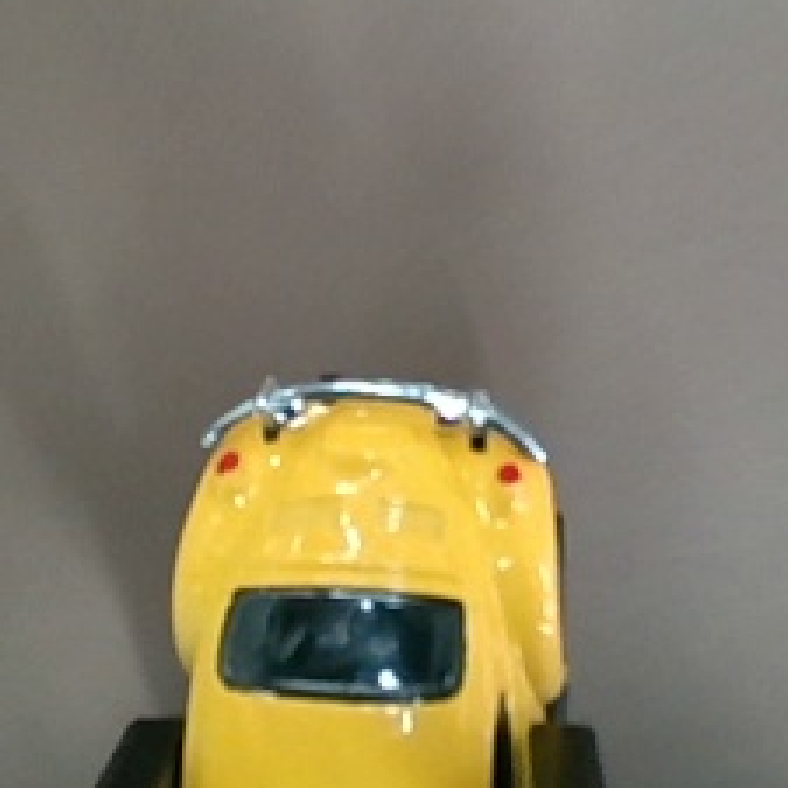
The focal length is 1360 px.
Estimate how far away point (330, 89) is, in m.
0.178
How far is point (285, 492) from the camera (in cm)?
15.2
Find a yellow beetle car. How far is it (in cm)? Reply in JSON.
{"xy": [365, 558], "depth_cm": 14.7}
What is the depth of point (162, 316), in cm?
18.4
